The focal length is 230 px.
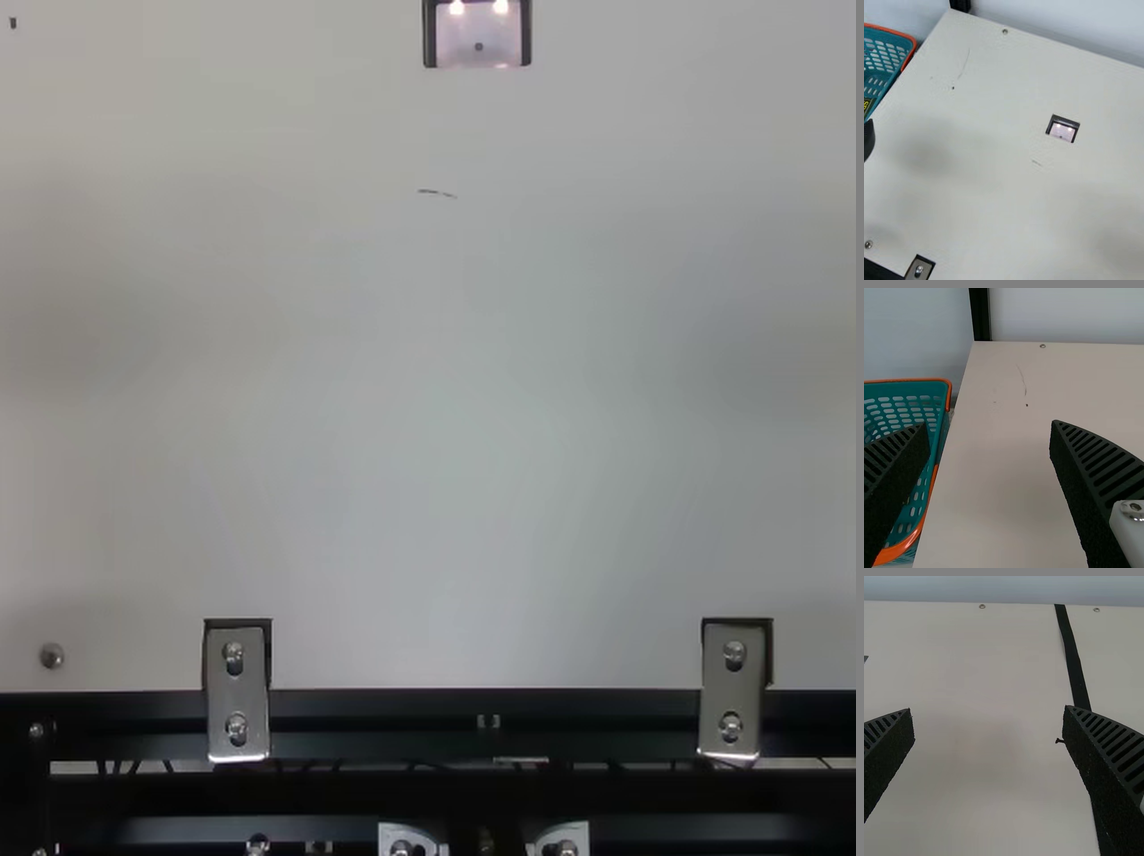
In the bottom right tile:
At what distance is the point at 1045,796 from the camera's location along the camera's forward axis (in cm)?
26.6

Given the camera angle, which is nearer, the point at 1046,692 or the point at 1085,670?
the point at 1046,692

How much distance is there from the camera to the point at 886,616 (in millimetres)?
486

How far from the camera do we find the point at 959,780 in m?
0.28

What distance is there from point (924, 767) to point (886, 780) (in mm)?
198

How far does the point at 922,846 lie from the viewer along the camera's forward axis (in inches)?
9.22

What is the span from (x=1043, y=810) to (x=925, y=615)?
45.0 cm

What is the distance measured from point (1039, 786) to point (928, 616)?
0.41 meters

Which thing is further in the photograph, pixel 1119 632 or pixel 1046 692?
pixel 1119 632

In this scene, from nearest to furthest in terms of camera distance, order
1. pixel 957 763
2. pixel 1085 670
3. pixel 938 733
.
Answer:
pixel 957 763 → pixel 938 733 → pixel 1085 670

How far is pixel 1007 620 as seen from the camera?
479mm

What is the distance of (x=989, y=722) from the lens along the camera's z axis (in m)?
0.33

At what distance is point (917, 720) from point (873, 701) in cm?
8.3

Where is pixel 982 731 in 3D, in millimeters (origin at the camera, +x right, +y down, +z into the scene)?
(-29, 21, 317)

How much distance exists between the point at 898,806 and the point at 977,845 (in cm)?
10.0

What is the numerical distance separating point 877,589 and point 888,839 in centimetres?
55.6

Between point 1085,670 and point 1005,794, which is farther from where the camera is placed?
point 1085,670

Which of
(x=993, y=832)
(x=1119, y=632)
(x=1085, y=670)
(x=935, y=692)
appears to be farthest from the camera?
(x=1119, y=632)

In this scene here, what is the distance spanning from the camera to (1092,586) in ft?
1.71

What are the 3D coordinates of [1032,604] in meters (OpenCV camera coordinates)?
(0.064, -0.253, 0.518)

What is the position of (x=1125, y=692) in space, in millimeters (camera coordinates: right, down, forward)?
(193, -38, 363)

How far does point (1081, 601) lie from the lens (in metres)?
0.55

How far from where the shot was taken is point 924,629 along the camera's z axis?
1.501ft
